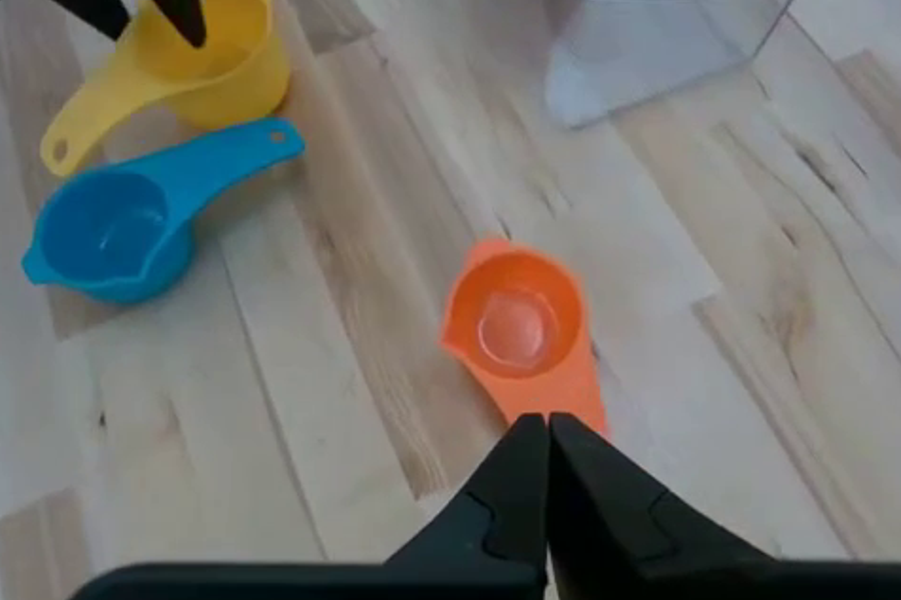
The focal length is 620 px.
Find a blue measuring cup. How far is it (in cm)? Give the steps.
Pixel: (110, 248)
Opposite edges: (148, 156), (184, 272)
Apparent size = sqrt((184 - 148)^2 + (272 - 156)^2) = 121 px
Real size: about 5.8 cm
Depth = focal length * real size / apparent size = 620 * 5.8 / 121 = 29.7 cm
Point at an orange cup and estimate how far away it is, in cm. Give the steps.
Pixel: (513, 334)
Opposite edges: (455, 354), (585, 329)
Apparent size = sqrt((585 - 455)^2 + (354 - 329)^2) = 132 px
Real size: about 5.7 cm
Depth = focal length * real size / apparent size = 620 * 5.7 / 132 = 26.8 cm
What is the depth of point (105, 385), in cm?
29.4
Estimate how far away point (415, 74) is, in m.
0.356
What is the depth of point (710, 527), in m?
0.067
